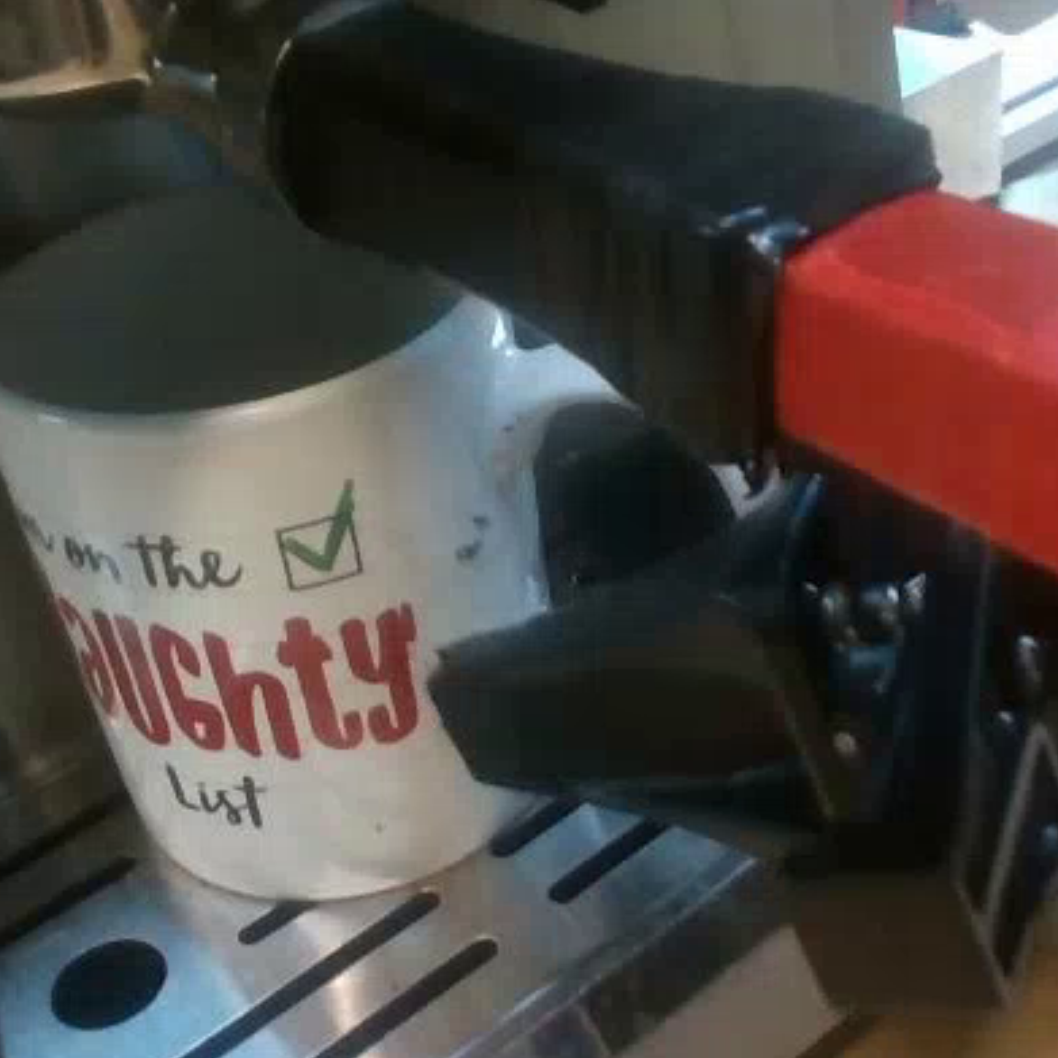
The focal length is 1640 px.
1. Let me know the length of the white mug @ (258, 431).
11.3 cm.
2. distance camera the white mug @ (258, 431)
21.5 cm.
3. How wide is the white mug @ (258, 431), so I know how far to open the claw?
7.6 cm.
